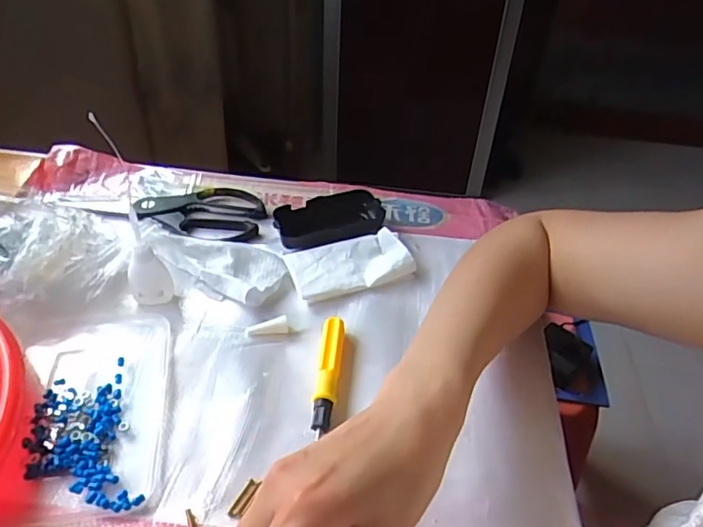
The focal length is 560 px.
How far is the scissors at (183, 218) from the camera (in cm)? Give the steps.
Edges: (76, 206), (265, 206)
Physical size across the line of sight ≈ 19.7 cm
Apparent size = 265 - 76 = 189 px
Depth = focal length · physical size / apparent size = 560 · 19.7 / 189 = 58.4 cm
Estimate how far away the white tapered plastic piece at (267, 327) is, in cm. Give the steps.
Edges: (245, 336), (288, 323)
Physical size across the line of sight ≈ 3.7 cm
Apparent size = √((288 - 245)² + (336 - 323)²) = 45 px
Depth = focal length · physical size / apparent size = 560 · 3.7 / 45 = 46.0 cm
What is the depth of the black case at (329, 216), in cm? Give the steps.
Edges: (278, 232), (384, 207)
Physical size across the line of sight ≈ 10.9 cm
Apparent size = √((384 - 278)² + (232 - 207)²) = 109 px
Depth = focal length · physical size / apparent size = 560 · 10.9 / 109 = 56.0 cm
